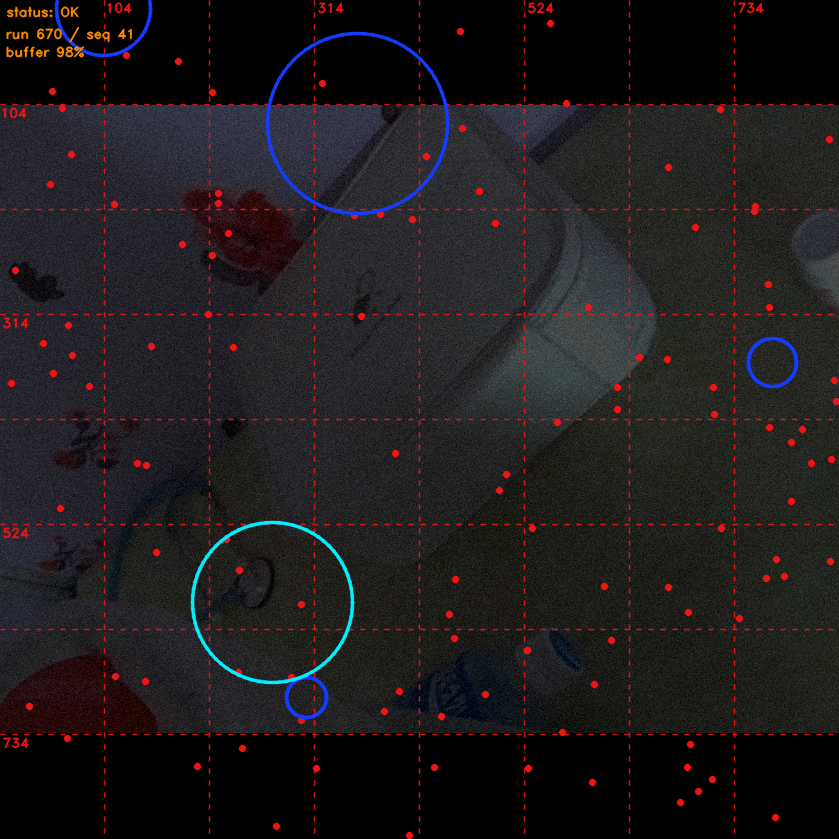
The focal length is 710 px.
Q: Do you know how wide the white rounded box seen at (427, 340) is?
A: ~0.256 m
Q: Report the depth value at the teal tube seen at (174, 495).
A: ~0.747 m
